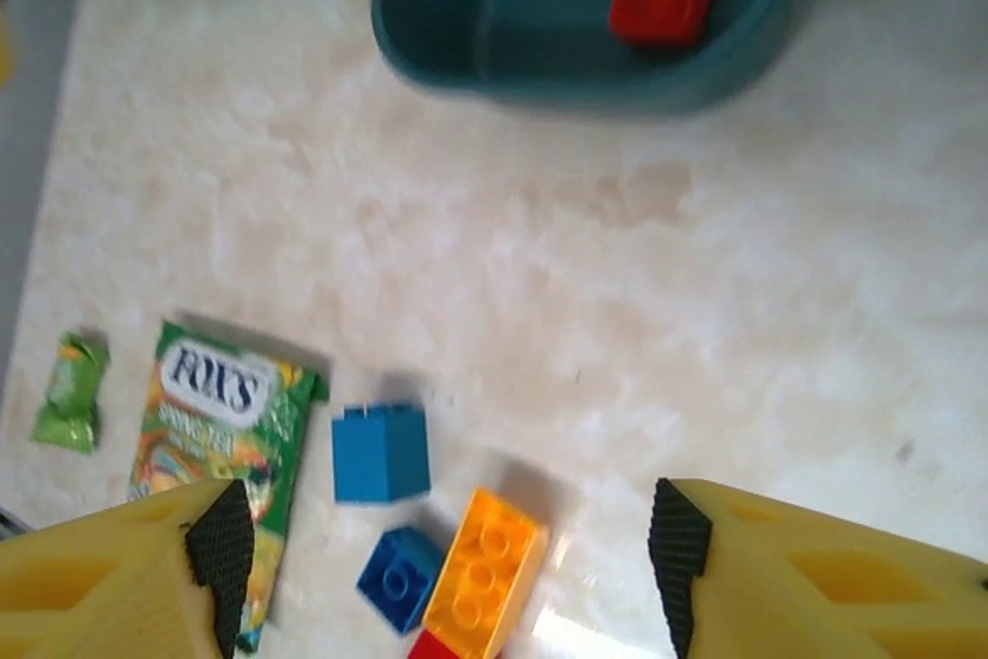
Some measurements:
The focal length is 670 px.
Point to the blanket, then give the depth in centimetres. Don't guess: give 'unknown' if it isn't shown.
unknown
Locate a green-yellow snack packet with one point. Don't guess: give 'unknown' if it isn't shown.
[221, 422]
